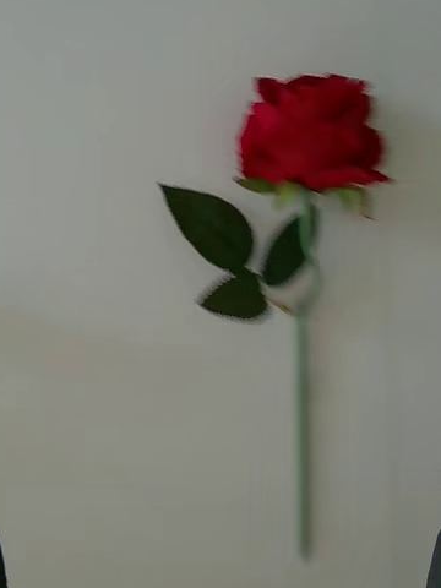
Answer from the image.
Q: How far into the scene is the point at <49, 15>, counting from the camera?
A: roughly 28.9 cm
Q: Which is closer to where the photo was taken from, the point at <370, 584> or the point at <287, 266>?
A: the point at <287, 266>
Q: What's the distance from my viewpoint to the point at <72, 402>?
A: roughly 32.7 cm
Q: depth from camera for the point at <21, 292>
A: roughly 31.2 cm
